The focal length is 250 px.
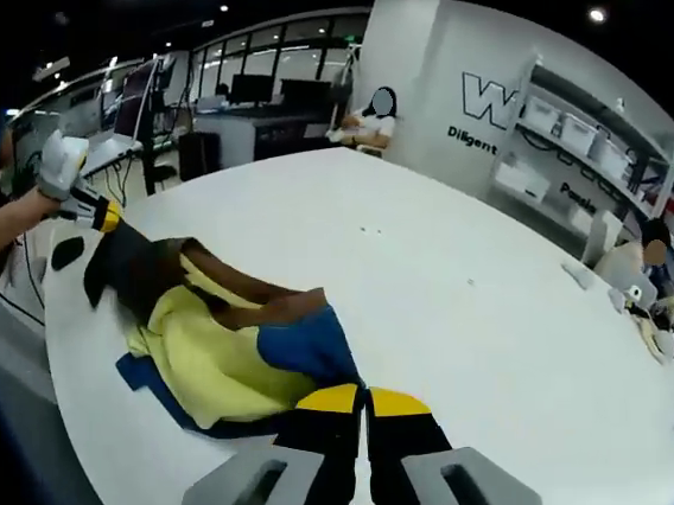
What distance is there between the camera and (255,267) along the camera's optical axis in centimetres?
35.4

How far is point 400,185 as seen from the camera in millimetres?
770

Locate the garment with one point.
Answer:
[215, 353]

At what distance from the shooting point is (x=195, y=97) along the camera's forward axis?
4321 millimetres

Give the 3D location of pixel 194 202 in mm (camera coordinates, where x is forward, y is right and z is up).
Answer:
(495, -325, 118)

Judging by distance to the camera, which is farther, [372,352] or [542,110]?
[542,110]

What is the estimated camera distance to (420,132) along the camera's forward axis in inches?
90.24

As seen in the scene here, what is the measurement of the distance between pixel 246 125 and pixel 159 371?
2.17m

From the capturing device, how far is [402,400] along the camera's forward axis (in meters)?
0.08

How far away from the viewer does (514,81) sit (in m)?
1.50

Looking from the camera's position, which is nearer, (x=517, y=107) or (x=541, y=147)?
(x=517, y=107)

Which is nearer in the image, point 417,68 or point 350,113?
point 417,68

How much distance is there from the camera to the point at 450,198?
0.77 metres

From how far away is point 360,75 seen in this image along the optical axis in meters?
2.06

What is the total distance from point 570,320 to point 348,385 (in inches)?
22.23

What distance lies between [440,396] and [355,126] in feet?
7.10

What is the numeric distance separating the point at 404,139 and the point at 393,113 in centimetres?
56.8

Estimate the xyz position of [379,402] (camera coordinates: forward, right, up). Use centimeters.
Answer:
(8.1, 1.5, -5.6)
